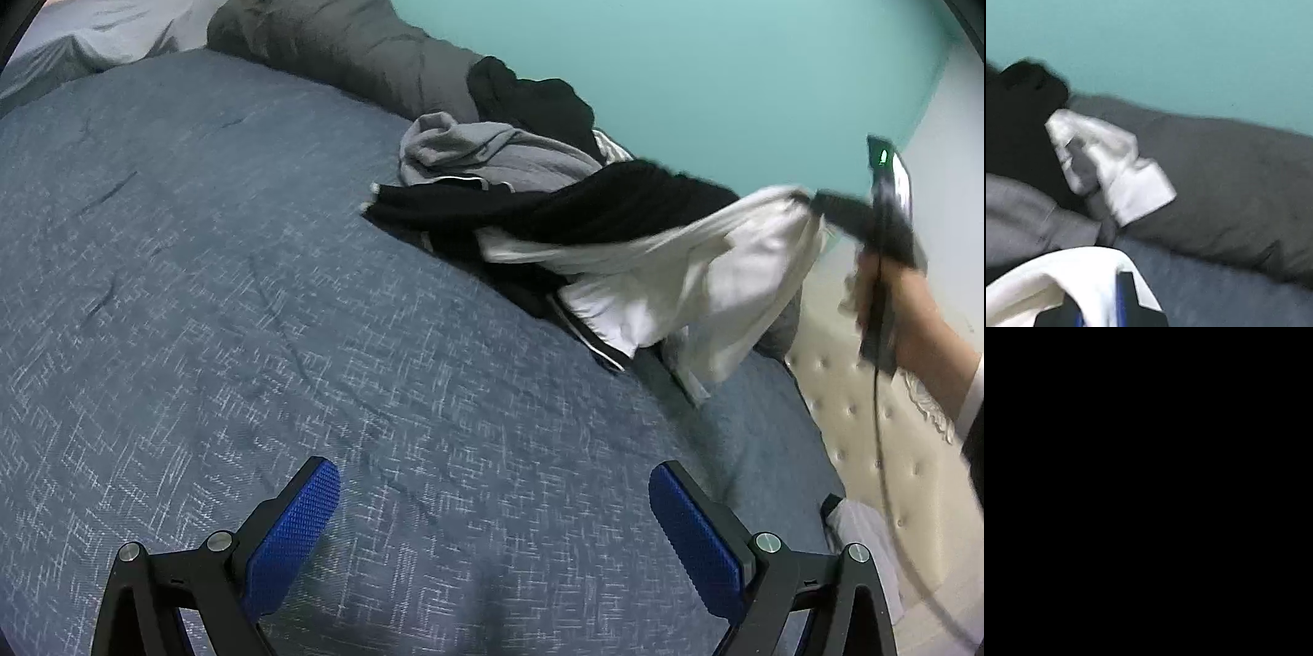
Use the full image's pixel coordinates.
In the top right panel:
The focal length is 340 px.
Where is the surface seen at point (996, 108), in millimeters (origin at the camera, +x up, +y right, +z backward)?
(96, -251, -522)

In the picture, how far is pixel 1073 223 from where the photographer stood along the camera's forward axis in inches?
17.76

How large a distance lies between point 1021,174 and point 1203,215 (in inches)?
12.13

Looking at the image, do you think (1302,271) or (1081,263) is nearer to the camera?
(1081,263)

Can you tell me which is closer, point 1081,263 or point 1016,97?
point 1081,263

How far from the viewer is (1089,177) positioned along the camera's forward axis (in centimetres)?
54.0

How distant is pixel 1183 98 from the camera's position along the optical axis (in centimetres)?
81.3

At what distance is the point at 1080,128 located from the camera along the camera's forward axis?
547mm

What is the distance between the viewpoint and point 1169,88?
807 mm

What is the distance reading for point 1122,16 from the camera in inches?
29.45

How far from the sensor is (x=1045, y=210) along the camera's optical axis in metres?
0.431

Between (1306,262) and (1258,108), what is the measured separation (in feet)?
1.300

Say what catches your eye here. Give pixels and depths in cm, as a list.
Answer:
- dark grey bolster (1264, 192): 59.7 cm

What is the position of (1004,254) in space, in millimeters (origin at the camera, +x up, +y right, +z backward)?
(-112, -180, -386)

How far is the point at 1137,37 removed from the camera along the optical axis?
766mm

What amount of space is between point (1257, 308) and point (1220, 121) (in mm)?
386

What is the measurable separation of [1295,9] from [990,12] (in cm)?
75.8

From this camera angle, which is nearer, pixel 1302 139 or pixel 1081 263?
pixel 1081 263
